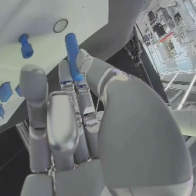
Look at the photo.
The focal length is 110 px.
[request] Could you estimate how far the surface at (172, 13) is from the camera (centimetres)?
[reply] That's 218.2 cm.
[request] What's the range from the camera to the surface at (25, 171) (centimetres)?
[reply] Looks like 68.7 cm.
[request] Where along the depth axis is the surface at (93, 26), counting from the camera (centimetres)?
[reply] About 19.9 cm from the camera.
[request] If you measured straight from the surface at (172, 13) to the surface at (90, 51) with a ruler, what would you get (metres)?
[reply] Somewhere around 3.400 m.
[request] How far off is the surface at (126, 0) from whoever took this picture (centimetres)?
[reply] It's 17.7 cm away.
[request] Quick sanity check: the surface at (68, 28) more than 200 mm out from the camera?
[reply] no
